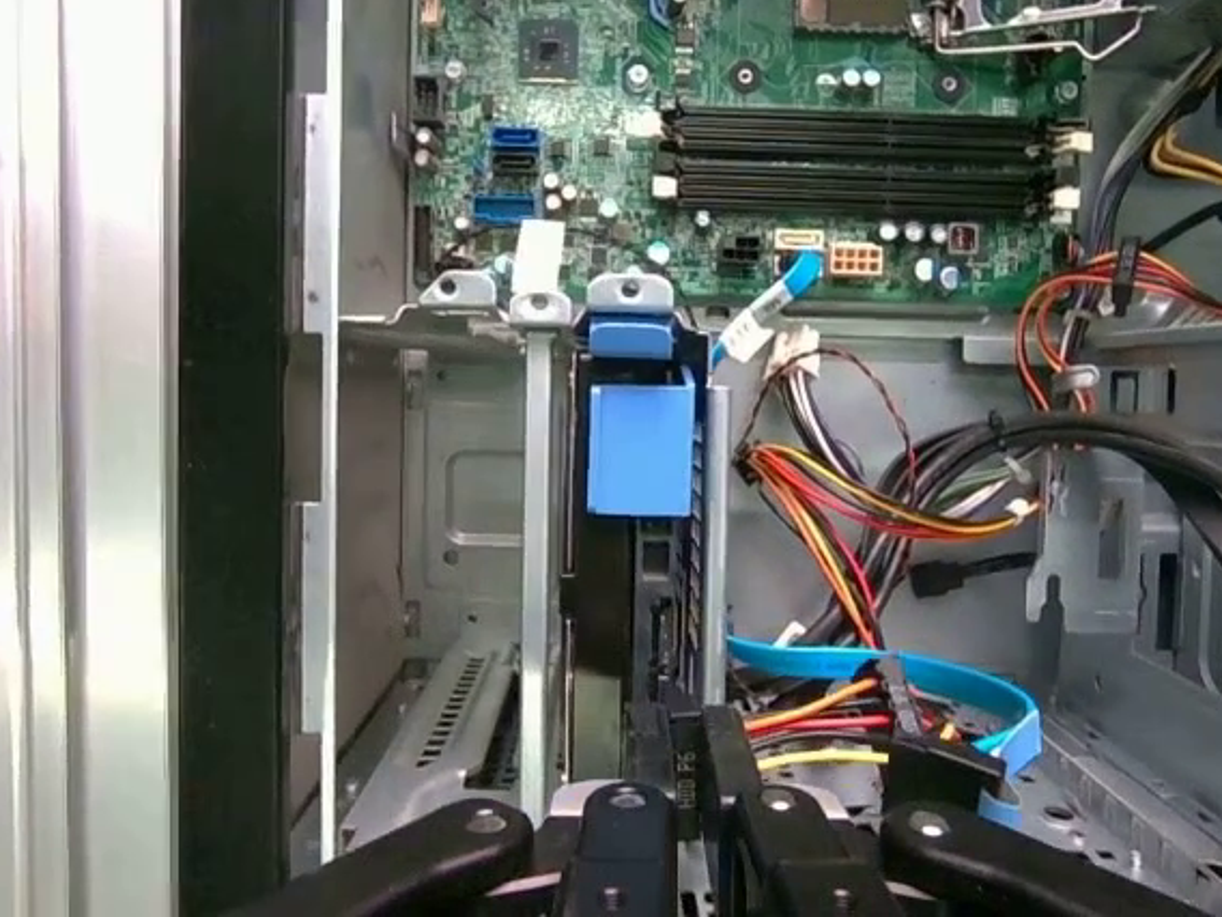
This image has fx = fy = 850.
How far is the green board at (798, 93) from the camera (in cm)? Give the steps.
Real span ≈ 23.1 cm
Endpoints: (445, 88), (1078, 97)
Apparent span = √((1078 - 445)² + (97 - 88)²) = 633 px
Depth = focal length × real span / apparent span = 850 × 23.1 / 633 = 31.0 cm
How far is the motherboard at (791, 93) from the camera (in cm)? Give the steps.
Real span ≈ 24.2 cm
Endpoints: (414, 91), (1081, 96)
Apparent span = √((1081 - 414)² + (96 - 91)²) = 667 px
Depth = focal length × real span / apparent span = 850 × 24.2 / 667 = 30.8 cm
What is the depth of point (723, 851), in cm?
11.1
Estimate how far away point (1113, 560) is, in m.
0.275
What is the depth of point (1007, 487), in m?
0.323
